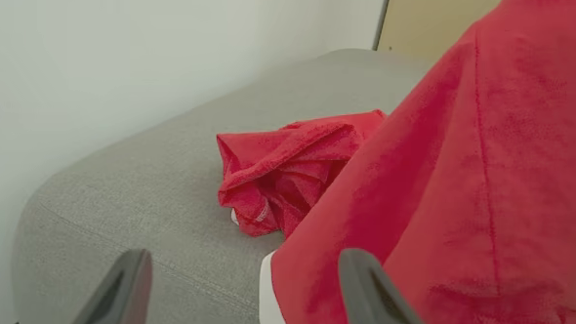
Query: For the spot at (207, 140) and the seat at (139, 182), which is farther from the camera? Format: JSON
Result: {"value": "spot at (207, 140)"}
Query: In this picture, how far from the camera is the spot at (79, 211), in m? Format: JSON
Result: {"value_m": 0.489}
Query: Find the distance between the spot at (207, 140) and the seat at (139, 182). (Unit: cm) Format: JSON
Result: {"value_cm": 13.3}
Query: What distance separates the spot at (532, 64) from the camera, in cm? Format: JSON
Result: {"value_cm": 21.5}
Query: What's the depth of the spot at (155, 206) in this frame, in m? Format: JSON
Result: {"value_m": 0.485}
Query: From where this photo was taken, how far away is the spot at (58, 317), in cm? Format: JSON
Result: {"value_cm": 49.4}
